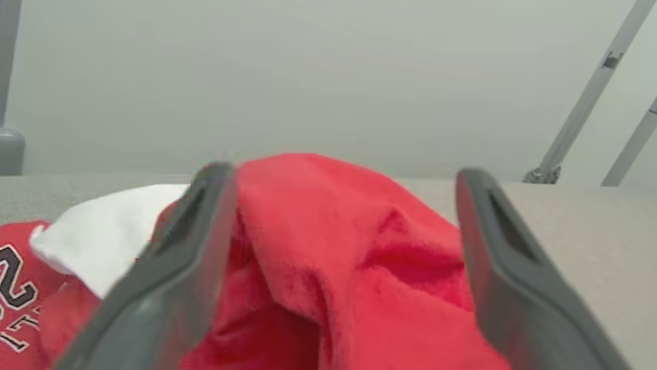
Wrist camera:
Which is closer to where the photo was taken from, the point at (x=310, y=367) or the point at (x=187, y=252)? The point at (x=187, y=252)
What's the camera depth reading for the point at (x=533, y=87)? 40 inches
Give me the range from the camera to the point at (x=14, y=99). 23 inches
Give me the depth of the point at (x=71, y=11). 22 inches
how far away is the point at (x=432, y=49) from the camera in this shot 33 inches
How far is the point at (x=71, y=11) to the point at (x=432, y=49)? 20 inches
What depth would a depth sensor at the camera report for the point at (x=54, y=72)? 23 inches
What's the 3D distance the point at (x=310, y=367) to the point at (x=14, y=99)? 21 inches
